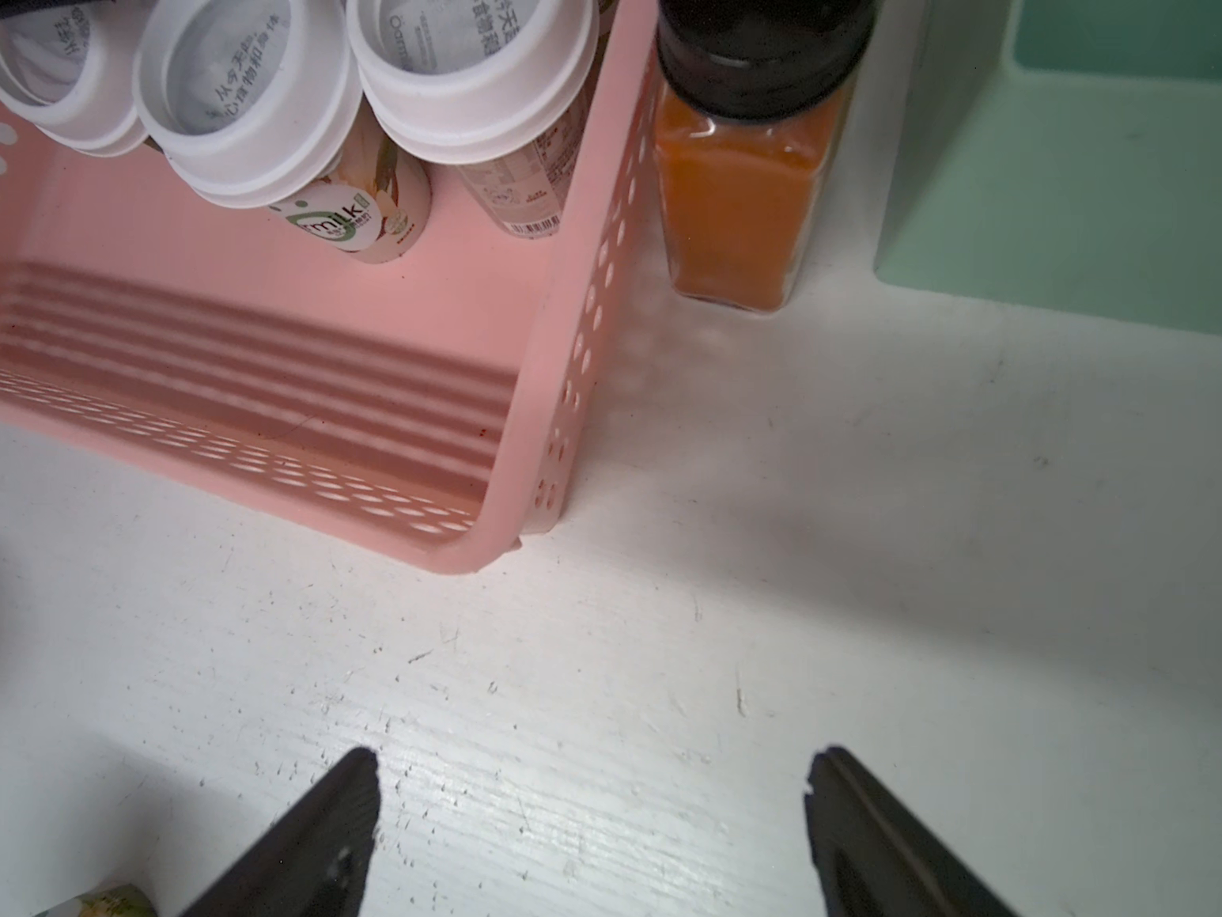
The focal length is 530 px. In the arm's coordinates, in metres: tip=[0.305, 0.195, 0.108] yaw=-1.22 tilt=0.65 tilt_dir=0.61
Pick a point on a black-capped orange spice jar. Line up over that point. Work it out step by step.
Black-capped orange spice jar: at (743, 188)
Going straight down, the gripper lands at: (645, 667)
Offset right in the image ~ 0.032 m
Offset up in the image ~ 0.120 m
Image right, in the arm's axes = (cos(yaw), sin(yaw)) = (cos(-1.22), sin(-1.22)) = (0.344, -0.939)
Image up, in the arm's axes = (-sin(yaw), cos(yaw)) = (0.939, 0.344)
Move = offset right * image right + offset up * image up = 0.032 * (0.344, -0.939) + 0.120 * (0.939, 0.344) = (0.124, 0.011) m
Goal = tip + move = (0.305, 0.195) + (0.124, 0.011) = (0.429, 0.206) m
Distance to move = sqrt(0.124**2 + 0.011**2) = 0.124 m
Lined up to begin with (within 0.02 m)? 0.124 >= 0.02, so no
